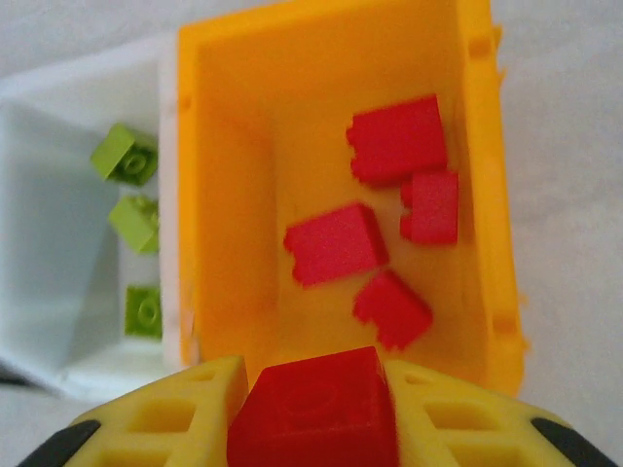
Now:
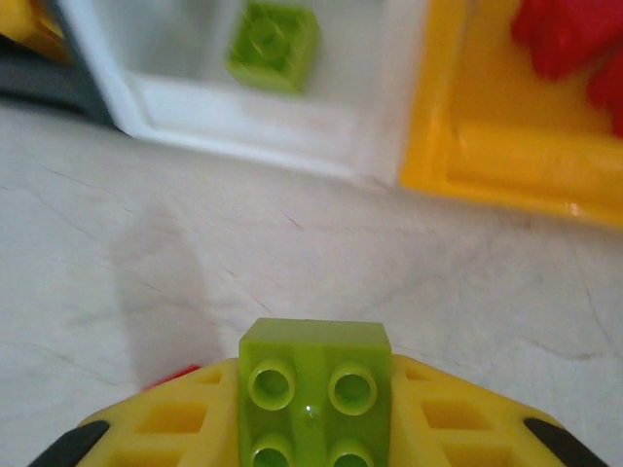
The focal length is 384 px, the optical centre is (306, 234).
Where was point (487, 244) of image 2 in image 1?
hidden
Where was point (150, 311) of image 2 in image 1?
out of view
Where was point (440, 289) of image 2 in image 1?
hidden
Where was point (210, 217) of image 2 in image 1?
hidden
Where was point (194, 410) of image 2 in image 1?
on the gripper
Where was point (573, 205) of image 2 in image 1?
hidden
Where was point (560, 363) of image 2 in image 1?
out of view
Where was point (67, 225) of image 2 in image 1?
hidden
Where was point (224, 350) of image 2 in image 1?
out of view
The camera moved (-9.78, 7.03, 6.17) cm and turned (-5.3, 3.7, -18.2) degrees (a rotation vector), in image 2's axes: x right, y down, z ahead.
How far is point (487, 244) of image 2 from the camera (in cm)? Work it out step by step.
In image 1: hidden, so can't triangulate
Depth by eye ~ 15.7 cm
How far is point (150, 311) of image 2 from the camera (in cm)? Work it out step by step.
In image 1: out of view, so can't triangulate
Depth by eye ~ 19.6 cm
